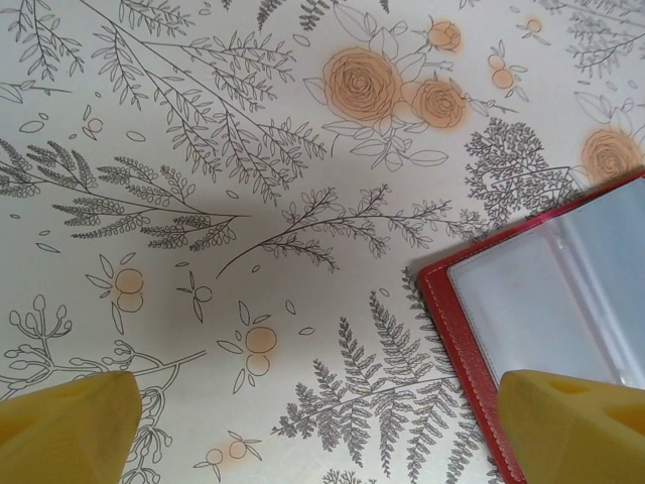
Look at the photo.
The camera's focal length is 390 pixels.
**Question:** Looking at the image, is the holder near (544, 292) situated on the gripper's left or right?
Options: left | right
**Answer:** right

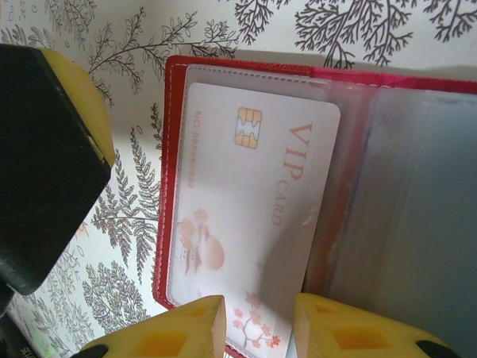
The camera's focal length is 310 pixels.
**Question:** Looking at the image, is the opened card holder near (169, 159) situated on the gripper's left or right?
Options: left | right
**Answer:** left

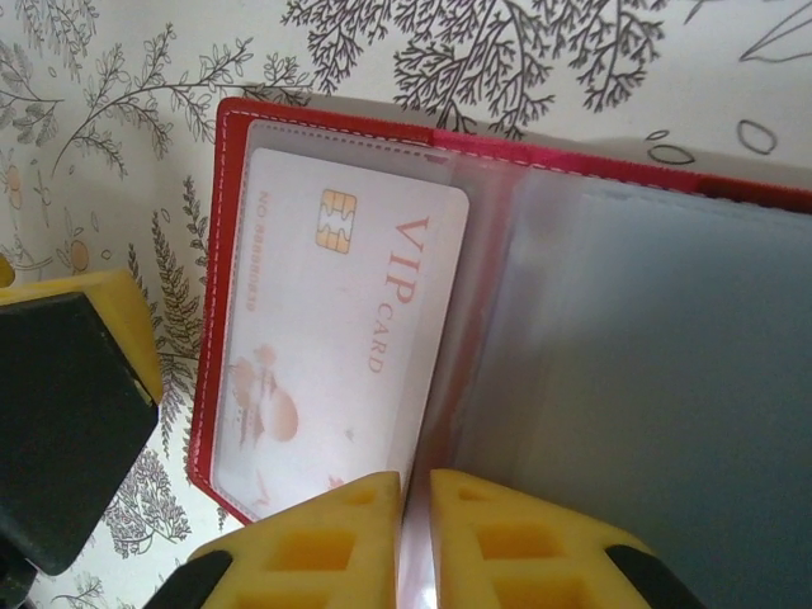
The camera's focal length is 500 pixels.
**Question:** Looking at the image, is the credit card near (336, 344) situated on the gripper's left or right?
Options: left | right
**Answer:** left

